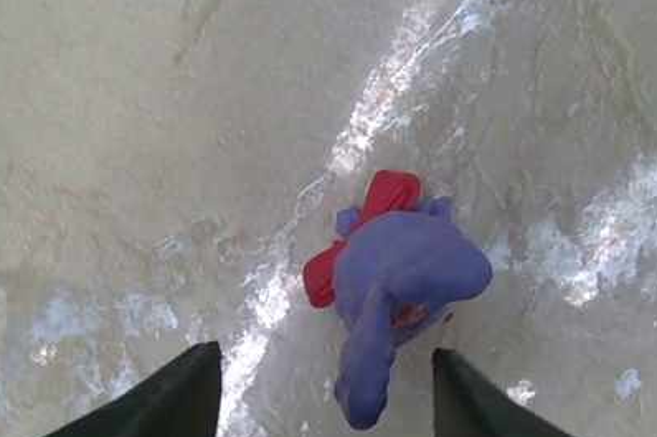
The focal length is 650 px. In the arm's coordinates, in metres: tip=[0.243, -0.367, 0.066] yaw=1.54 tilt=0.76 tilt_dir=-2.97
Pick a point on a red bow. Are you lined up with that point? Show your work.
Red bow: pixel (392, 190)
Going straight down, the gripper lands at: (362, 316)
Offset right in the image ≈ 0.012 m
Offset up in the image ≈ 0.038 m
Image right, in the arm's axes = (cos(yaw), sin(yaw)) = (cos(1.54), sin(1.54)) = (0.031, 1.000)
Image up, in the arm's axes = (-sin(yaw), cos(yaw)) = (-1.000, 0.031)
Move = offset right · image right + offset up · image up = 0.012 · (0.031, 1.000) + 0.038 · (-1.000, 0.031) = (-0.038, 0.013) m
Target = tip + move = (0.243, -0.367) + (-0.038, 0.013) = (0.205, -0.354) m
Length of the move = √((-0.038)² + 0.013²) = 0.040 m
Lined up (within 0.02 m)? 0.040 ≥ 0.02, so no
